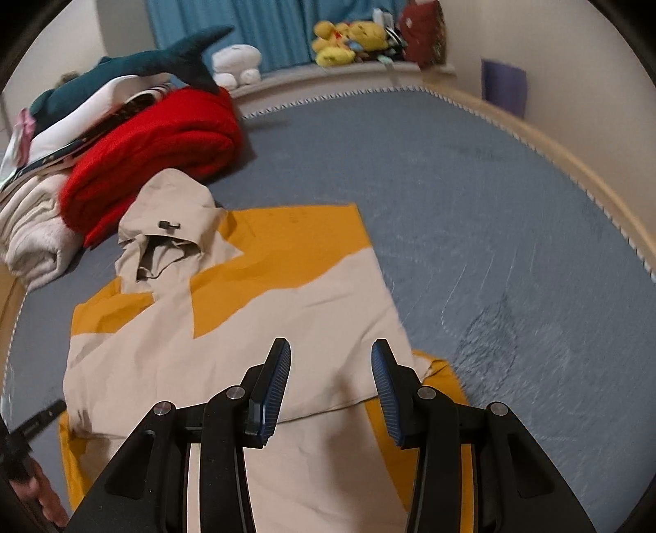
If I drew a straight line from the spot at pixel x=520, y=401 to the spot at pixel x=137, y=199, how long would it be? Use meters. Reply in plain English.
Roughly 0.749 metres in a straight line.
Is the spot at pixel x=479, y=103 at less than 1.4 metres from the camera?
yep
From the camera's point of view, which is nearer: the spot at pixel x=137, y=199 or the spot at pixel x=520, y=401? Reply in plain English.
It's the spot at pixel x=520, y=401.
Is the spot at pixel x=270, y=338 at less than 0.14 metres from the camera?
nope
